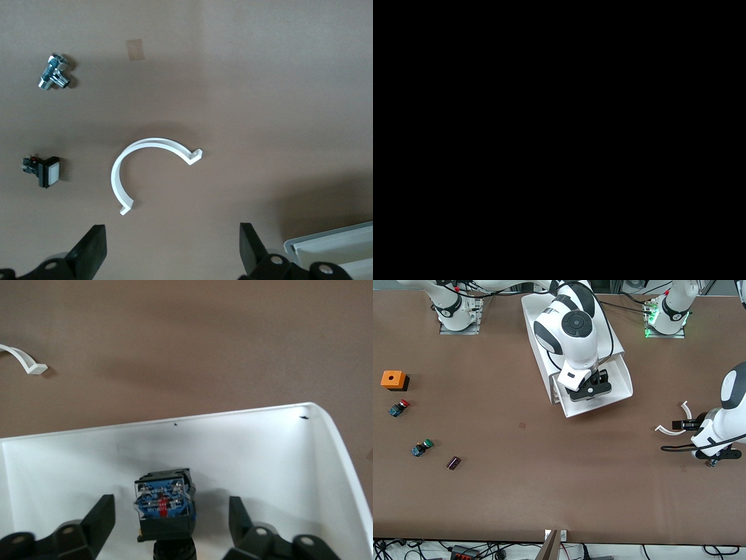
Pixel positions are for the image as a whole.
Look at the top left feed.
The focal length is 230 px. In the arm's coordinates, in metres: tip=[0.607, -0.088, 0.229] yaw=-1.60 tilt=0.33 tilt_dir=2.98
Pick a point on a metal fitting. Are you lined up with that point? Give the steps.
Metal fitting: pixel (54, 72)
Spot straight below the gripper: (187, 122)
Offset right in the image ~ -0.202 m
Offset up in the image ~ 0.085 m
Image right, in the arm's axes = (cos(yaw), sin(yaw)) = (cos(-1.60), sin(-1.60)) = (-0.029, -1.000)
Image up, in the arm's axes = (-sin(yaw), cos(yaw)) = (1.000, -0.029)
Move = offset right * image right + offset up * image up = -0.202 * (-0.029, -1.000) + 0.085 * (1.000, -0.029) = (0.091, 0.200) m
New position = tip + move = (0.607, -0.088) + (0.091, 0.200) = (0.698, 0.112) m
Distance to move = sqrt(0.091**2 + 0.200**2) = 0.220 m
Lined up (within 0.02 m)? 0.220 >= 0.02, so no
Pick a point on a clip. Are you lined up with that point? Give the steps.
Clip: pixel (117, 173)
Spot straight below the gripper: (187, 122)
Offset right in the image ~ -0.131 m
Offset up in the image ~ -0.094 m
Image right, in the arm's axes = (cos(yaw), sin(yaw)) = (cos(-1.60), sin(-1.60)) = (-0.029, -1.000)
Image up, in the arm's axes = (-sin(yaw), cos(yaw)) = (1.000, -0.029)
Move = offset right * image right + offset up * image up = -0.131 * (-0.029, -1.000) + (-0.094) * (1.000, -0.029) = (-0.090, 0.134) m
New position = tip + move = (0.607, -0.088) + (-0.090, 0.134) = (0.517, 0.046) m
Distance to move = sqrt((-0.090)**2 + 0.134**2) = 0.161 m
Lined up (within 0.02 m)? 0.161 >= 0.02, so no
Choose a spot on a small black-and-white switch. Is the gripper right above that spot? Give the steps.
Small black-and-white switch: pixel (43, 172)
Spot straight below the gripper: (187, 122)
Offset right in the image ~ -0.256 m
Offset up in the image ~ -0.081 m
Image right, in the arm's axes = (cos(yaw), sin(yaw)) = (cos(-1.60), sin(-1.60)) = (-0.029, -1.000)
Image up, in the arm's axes = (-sin(yaw), cos(yaw)) = (1.000, -0.029)
Move = offset right * image right + offset up * image up = -0.256 * (-0.029, -1.000) + (-0.081) * (1.000, -0.029) = (-0.074, 0.258) m
New position = tip + move = (0.607, -0.088) + (-0.074, 0.258) = (0.533, 0.170) m
Distance to move = sqrt((-0.074)**2 + 0.258**2) = 0.268 m
Lined up (within 0.02 m)? 0.268 >= 0.02, so no
